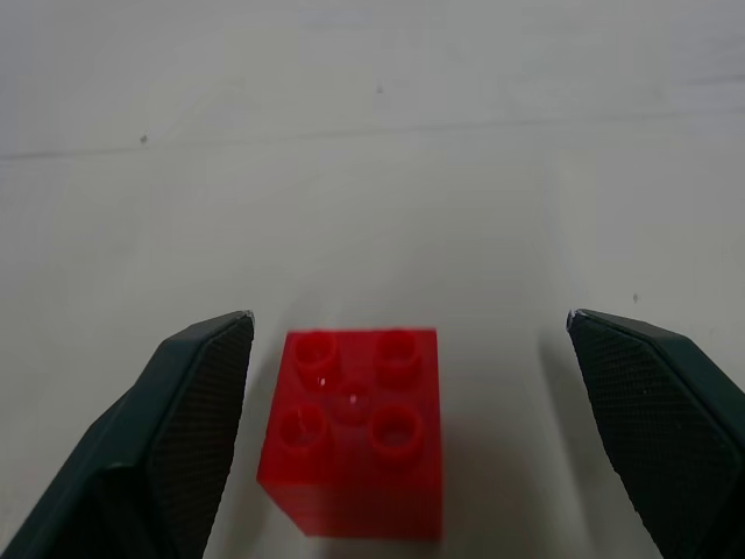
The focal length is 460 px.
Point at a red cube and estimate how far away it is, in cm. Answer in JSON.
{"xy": [360, 426], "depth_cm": 7.7}
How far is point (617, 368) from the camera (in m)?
0.080
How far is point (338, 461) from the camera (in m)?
0.074
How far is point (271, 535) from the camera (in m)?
0.091
